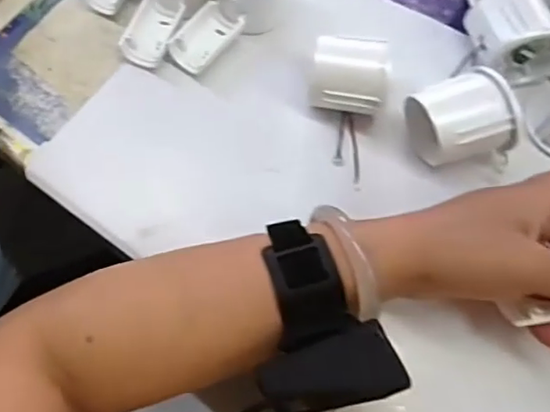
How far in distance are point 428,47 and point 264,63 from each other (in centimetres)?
12.1

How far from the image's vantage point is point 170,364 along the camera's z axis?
30.1 centimetres

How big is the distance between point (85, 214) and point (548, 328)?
281 mm

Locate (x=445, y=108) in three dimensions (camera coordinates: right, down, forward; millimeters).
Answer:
(107, -65, 372)

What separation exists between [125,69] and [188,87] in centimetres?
5.3

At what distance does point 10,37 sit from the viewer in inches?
15.84

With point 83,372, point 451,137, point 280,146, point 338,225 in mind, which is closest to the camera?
point 83,372

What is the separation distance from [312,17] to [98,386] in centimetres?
31.1

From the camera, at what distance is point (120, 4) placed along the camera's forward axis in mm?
409

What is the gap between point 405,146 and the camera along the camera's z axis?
0.41 m

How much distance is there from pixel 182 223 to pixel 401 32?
223 millimetres

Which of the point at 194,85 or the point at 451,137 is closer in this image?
the point at 451,137

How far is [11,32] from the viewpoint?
404 millimetres

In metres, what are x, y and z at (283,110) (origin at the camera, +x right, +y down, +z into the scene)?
(0.005, -0.073, 0.412)

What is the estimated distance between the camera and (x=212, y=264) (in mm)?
320

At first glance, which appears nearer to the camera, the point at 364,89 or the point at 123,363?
the point at 123,363

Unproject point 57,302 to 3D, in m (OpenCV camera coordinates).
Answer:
(-0.120, 0.054, 0.290)

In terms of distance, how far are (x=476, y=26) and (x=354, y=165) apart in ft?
0.46

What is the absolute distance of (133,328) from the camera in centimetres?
29.5

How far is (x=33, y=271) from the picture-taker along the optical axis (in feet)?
2.00

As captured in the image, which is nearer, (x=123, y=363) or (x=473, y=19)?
(x=123, y=363)

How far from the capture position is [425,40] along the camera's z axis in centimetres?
42.4

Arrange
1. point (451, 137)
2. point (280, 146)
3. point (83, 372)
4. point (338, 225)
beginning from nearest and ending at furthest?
1. point (83, 372)
2. point (338, 225)
3. point (451, 137)
4. point (280, 146)
